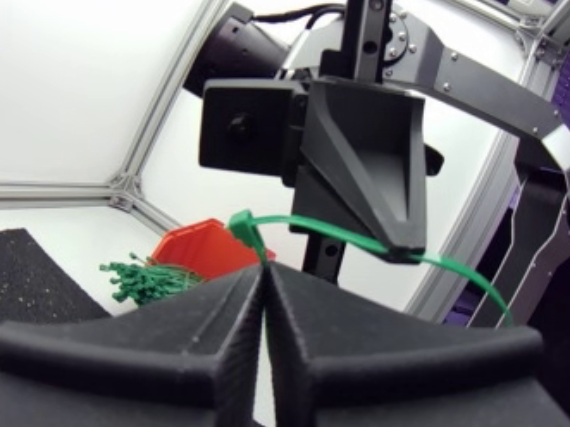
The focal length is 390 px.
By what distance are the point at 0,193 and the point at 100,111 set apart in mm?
284

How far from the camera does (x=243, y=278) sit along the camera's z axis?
0.306 feet

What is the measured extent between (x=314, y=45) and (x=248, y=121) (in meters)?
0.078

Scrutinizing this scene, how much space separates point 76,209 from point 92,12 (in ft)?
1.314

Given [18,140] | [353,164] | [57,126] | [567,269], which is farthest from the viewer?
[567,269]

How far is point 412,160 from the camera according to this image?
13.1cm

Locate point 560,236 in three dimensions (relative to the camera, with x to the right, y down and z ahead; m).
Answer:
(0.250, 0.029, 0.291)

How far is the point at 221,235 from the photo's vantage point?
73.7cm

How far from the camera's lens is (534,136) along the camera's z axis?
28.4 centimetres

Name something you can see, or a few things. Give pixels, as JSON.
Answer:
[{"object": "red box", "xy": [195, 245]}]

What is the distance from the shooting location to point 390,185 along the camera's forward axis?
130 millimetres

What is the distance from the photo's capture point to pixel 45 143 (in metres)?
0.636

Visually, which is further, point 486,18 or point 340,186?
point 486,18

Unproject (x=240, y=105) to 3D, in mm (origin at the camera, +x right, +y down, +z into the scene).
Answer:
(-22, -52, 184)

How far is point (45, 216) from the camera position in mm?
632

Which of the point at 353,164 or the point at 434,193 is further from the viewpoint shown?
the point at 434,193

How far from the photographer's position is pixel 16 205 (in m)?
0.587

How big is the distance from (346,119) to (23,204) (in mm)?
675
